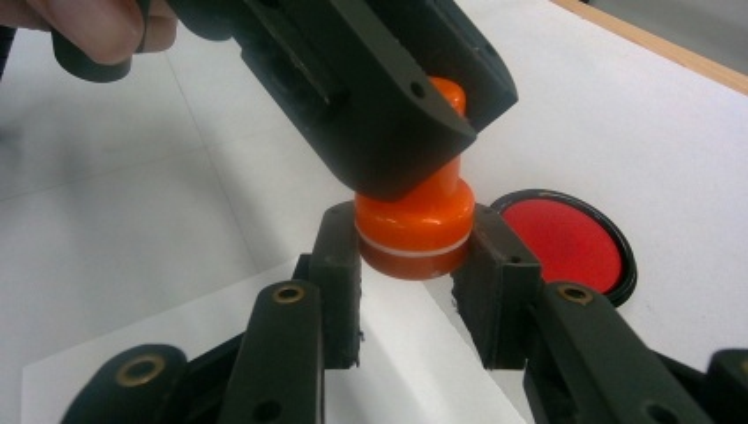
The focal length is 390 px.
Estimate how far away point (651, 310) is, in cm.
16.7
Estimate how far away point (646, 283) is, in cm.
17.6
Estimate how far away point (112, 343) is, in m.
0.143
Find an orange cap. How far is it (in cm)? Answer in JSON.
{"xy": [413, 228], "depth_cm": 7.5}
